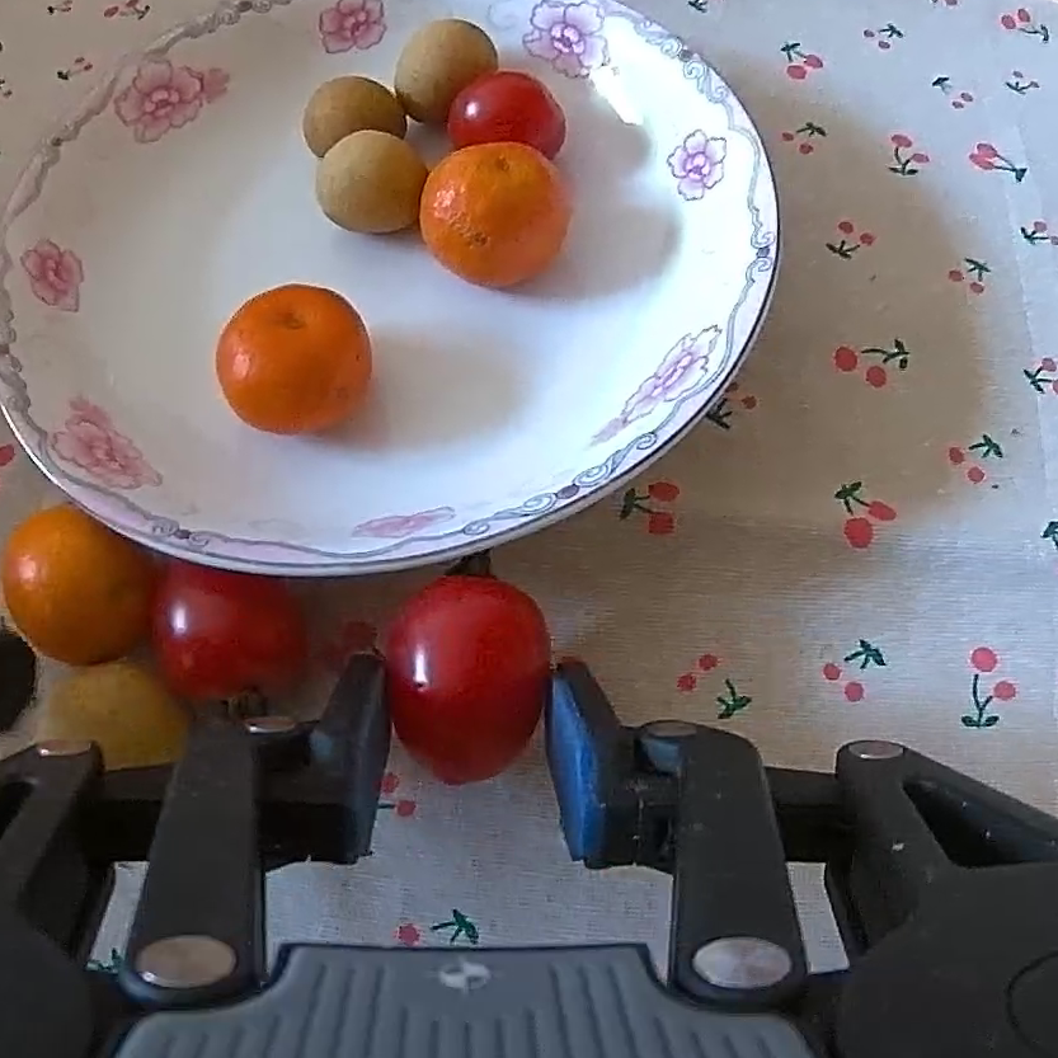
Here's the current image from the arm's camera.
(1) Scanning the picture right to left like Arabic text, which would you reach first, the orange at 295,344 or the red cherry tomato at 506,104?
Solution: The red cherry tomato.
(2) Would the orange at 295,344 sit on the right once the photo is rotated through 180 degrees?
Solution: Yes.
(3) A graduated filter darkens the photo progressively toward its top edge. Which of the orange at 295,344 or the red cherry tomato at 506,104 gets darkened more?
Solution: The red cherry tomato.
